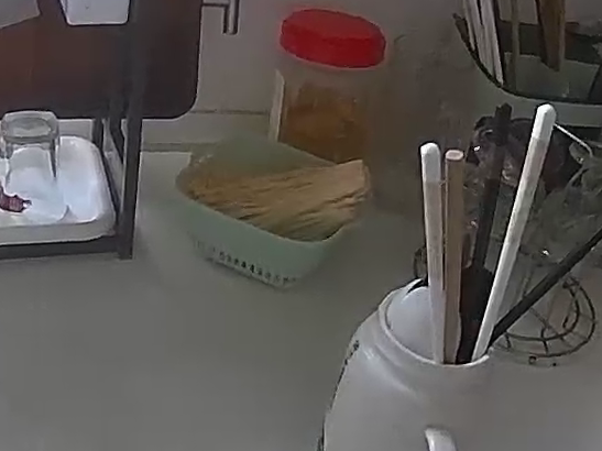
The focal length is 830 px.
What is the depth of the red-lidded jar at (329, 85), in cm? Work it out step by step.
True size ≈ 8.5 cm
Edges: (277, 75), (372, 93)
Size in pixels = sqrt((372 - 277)^2 + (93 - 75)^2) = 97 px
Depth = focal length * true size / size in pixels = 830 * 8.5 / 97 = 72.7 cm
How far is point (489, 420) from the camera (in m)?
0.570
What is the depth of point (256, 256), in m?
0.627
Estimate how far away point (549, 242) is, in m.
0.682
